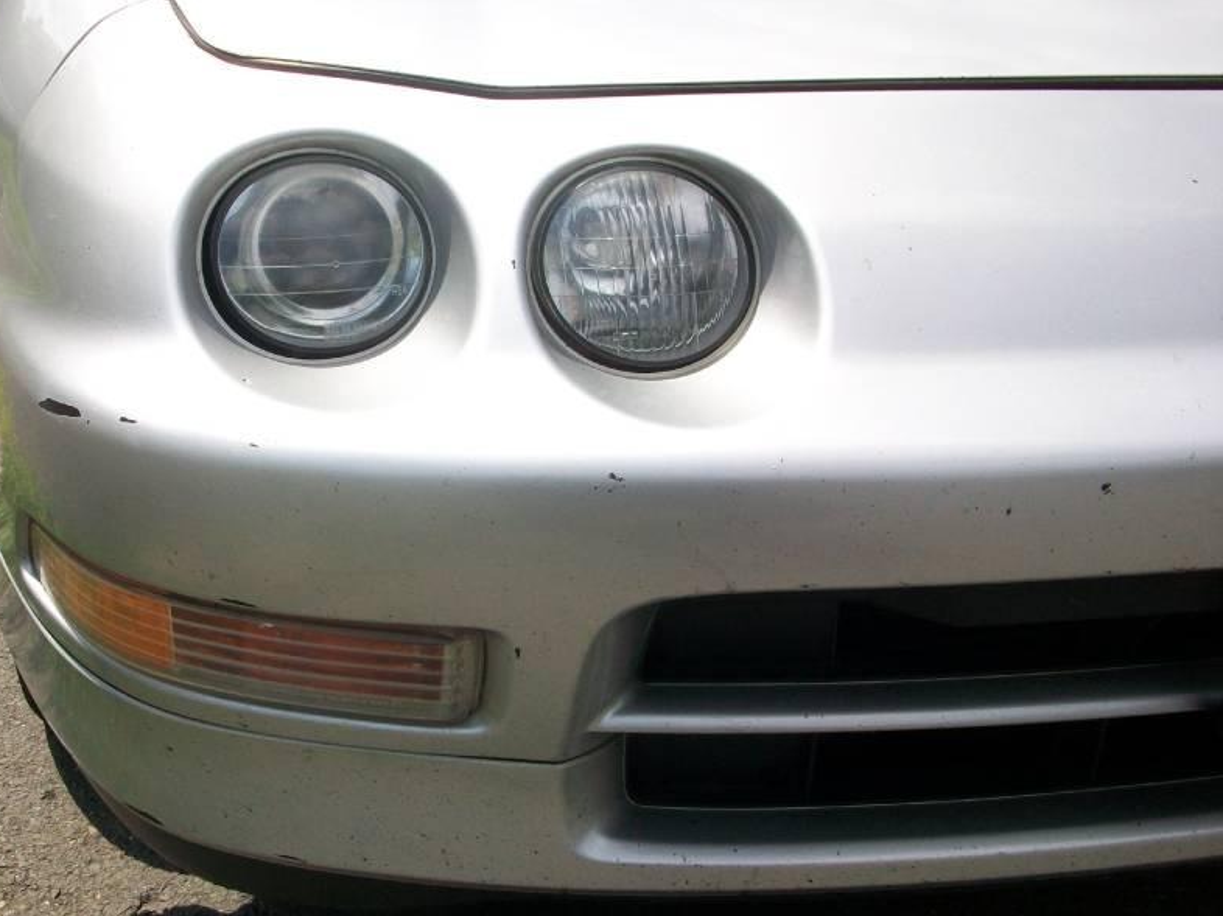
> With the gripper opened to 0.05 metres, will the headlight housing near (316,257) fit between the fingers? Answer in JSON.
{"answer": false}
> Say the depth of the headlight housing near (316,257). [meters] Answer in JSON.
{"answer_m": 1.28}
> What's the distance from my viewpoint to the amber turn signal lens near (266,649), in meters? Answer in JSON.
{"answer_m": 1.26}
